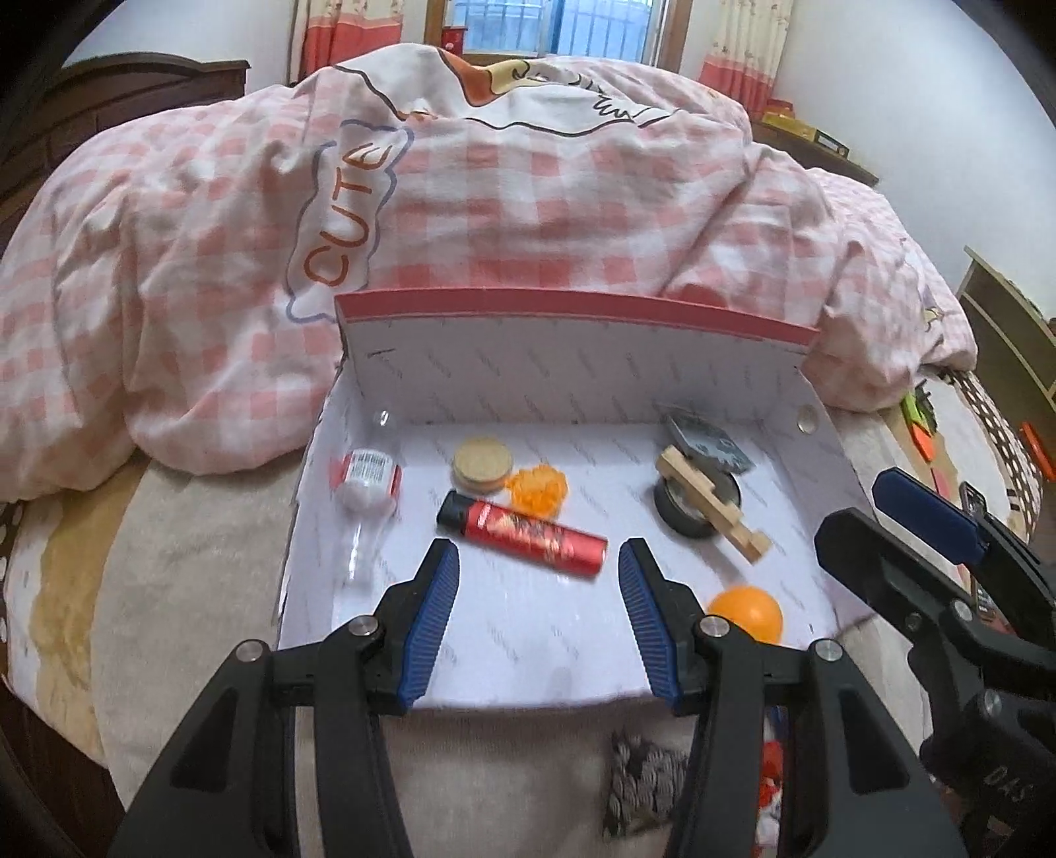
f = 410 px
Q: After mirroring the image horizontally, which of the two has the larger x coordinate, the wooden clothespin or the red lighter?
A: the red lighter
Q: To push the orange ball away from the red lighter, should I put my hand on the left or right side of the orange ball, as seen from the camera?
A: left
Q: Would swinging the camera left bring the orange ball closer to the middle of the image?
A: no
